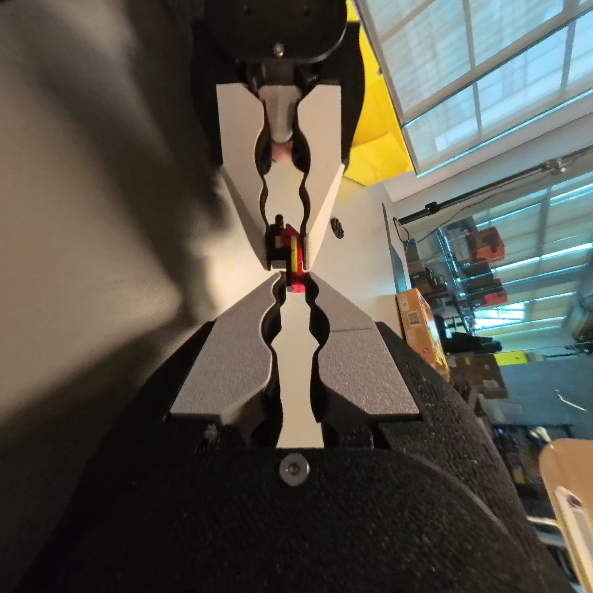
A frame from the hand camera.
What is the true 3D distance from the point at (568, 302) to the point at (547, 61) (mm)? Just the number. -> 4463
Is the pale table at (356, 257) nearer to the point the photo was taken from than the point at (568, 302)? -> yes
how far is it the yellow box at (420, 327) to the yellow bag at (375, 151)
Answer in mm. Just the number. -> 331
Give me the range from the camera to the point at (552, 140). Answer in mm. Just the number. -> 2568
Of the two, the assembly at (293, 257) and the yellow bag at (375, 151), which one is farther back? -> yellow bag
